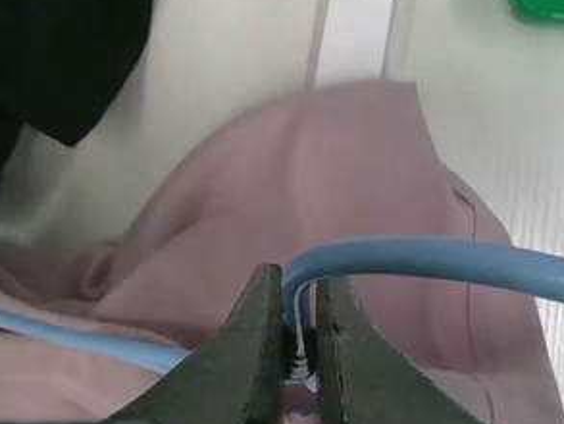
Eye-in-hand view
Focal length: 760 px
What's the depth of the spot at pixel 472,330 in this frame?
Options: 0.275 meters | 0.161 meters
0.275 meters
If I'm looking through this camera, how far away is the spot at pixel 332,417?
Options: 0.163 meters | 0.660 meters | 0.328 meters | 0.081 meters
0.081 meters
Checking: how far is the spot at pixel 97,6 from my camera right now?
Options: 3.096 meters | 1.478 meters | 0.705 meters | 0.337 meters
0.337 meters
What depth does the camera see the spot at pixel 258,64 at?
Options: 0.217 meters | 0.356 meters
0.356 meters
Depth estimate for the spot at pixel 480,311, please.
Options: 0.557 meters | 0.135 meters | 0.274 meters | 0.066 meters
0.274 meters
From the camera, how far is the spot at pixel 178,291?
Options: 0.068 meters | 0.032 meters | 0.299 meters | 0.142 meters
0.299 meters
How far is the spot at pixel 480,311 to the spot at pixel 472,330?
0.008 meters
